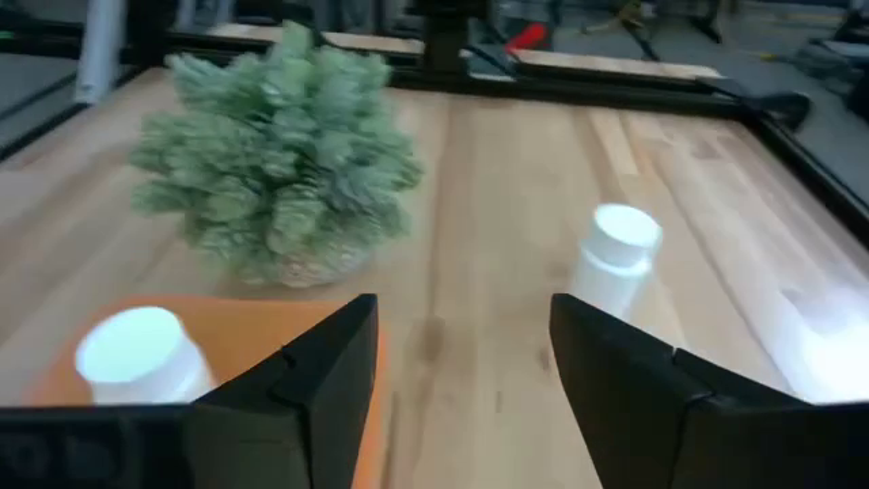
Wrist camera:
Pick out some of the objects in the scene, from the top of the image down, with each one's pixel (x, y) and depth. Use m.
- green potted plant: [289, 166]; 0.210 m
- white cylindrical bottle: [619, 250]; 0.245 m
- orange board: [232, 336]; 0.198 m
- white cylindrical bottle: [145, 355]; 0.167 m

